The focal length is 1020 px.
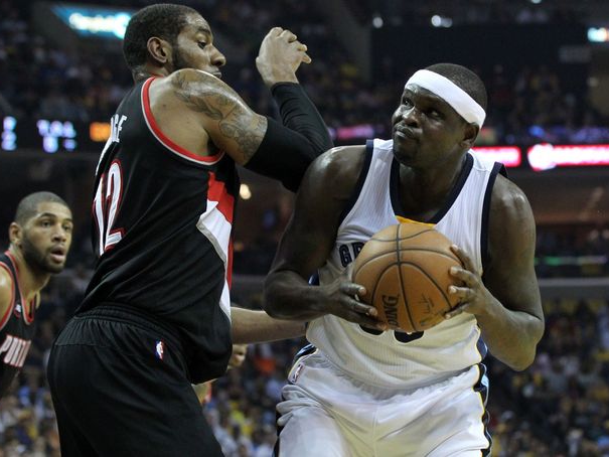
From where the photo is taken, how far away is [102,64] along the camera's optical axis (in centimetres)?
2230

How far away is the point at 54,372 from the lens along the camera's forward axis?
11.7 ft

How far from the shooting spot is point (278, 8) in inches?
1050

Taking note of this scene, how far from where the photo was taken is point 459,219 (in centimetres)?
375

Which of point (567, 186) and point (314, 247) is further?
point (567, 186)

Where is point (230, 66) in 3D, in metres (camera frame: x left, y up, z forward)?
(1.81, 3.92, 24.77)

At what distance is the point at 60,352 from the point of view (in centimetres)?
357

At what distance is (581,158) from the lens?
818 inches

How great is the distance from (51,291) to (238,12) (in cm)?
1049

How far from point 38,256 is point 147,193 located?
2541mm

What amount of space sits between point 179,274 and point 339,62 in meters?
22.3

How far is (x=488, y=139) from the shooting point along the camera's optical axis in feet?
67.6

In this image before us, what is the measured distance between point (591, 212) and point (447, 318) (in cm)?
2407

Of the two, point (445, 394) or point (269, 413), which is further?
point (269, 413)

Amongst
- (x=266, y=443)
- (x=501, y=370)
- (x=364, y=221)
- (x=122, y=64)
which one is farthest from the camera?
(x=122, y=64)

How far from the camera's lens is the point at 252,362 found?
17.2 m

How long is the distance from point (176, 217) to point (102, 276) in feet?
1.15

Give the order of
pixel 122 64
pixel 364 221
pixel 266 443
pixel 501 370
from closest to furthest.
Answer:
pixel 364 221 < pixel 266 443 < pixel 501 370 < pixel 122 64

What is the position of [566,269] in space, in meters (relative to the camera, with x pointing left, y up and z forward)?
(-5.57, -0.87, 21.63)

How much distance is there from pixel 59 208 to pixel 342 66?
1983cm

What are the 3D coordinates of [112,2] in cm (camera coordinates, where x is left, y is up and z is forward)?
(479, 563, 2543)

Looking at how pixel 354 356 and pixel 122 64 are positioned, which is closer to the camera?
pixel 354 356

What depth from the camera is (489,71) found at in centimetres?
2482
